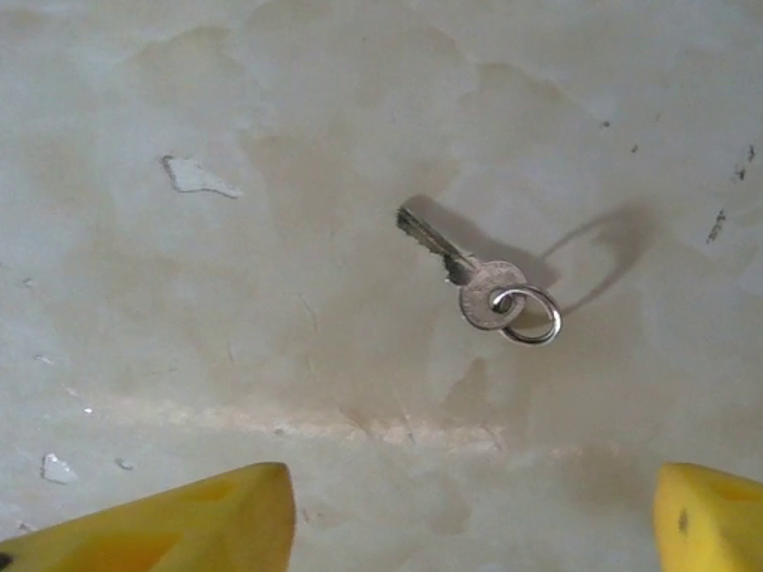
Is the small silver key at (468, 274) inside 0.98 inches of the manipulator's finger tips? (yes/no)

no

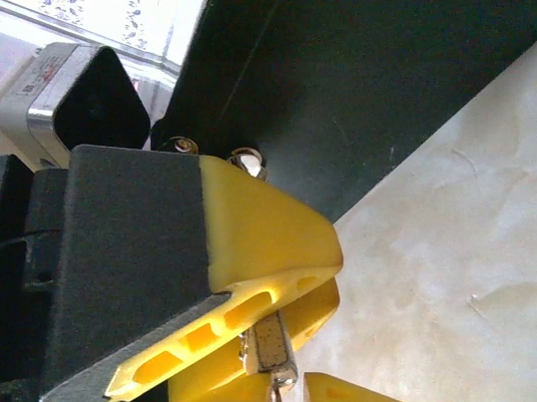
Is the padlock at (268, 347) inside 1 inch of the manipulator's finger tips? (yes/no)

yes

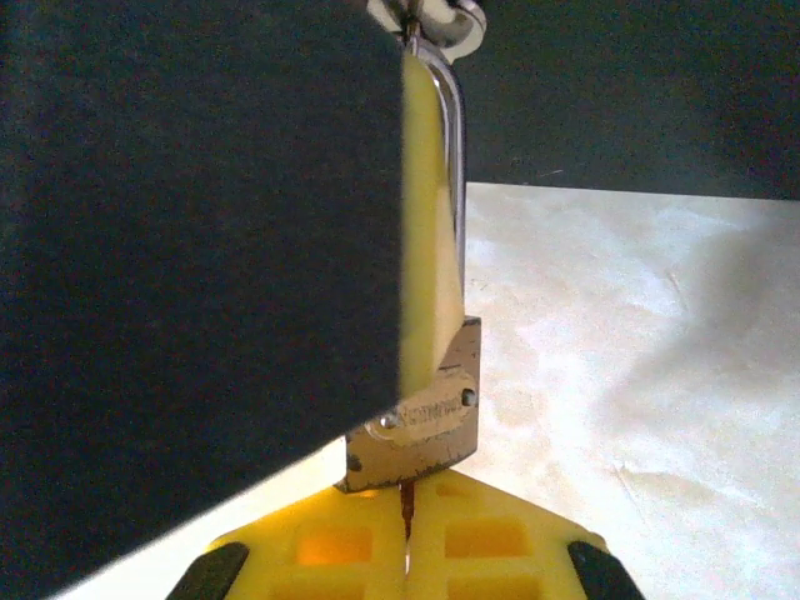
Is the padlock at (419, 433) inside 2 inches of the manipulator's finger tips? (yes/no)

yes

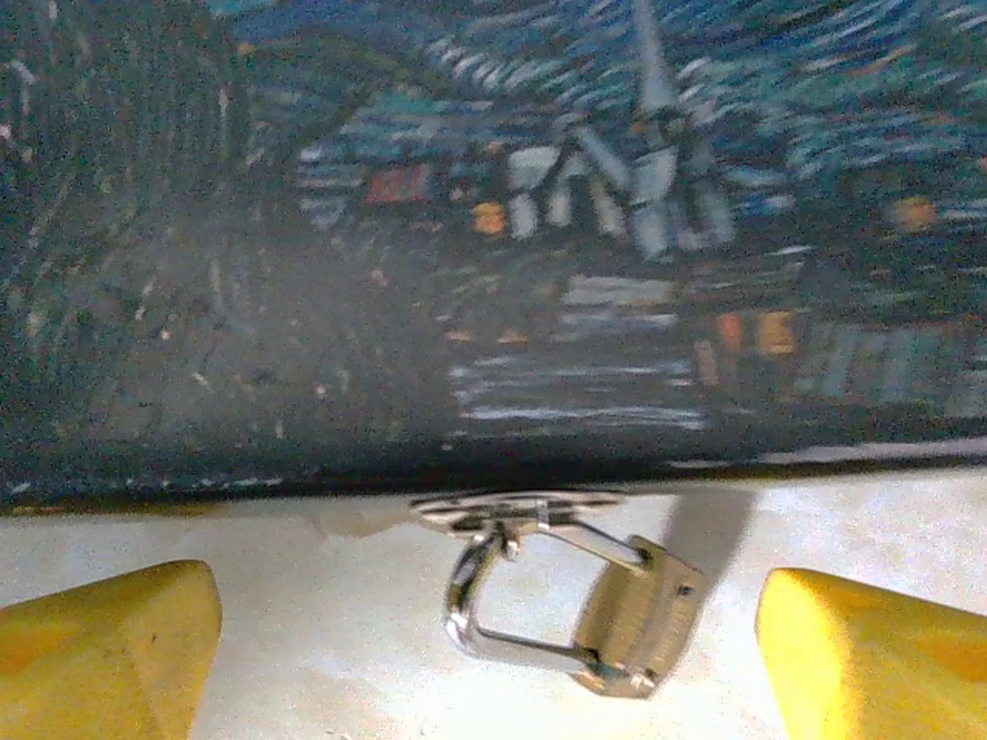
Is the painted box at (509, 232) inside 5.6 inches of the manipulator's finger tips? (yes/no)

yes

